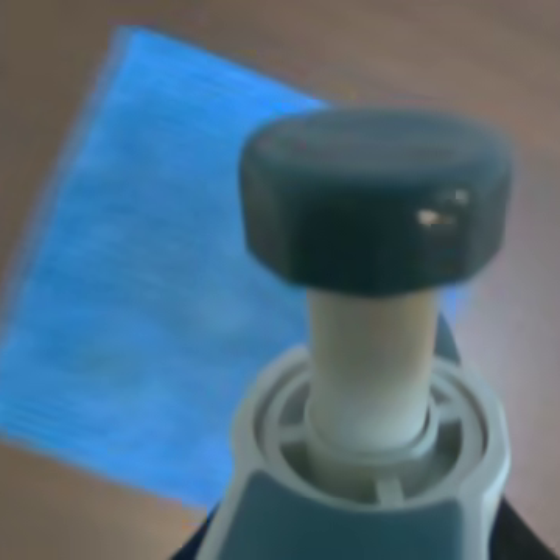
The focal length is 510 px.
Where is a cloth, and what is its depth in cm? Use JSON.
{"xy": [140, 329], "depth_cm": 35.3}
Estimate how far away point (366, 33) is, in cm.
36.2
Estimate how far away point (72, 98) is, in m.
0.345
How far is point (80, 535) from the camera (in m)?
0.358
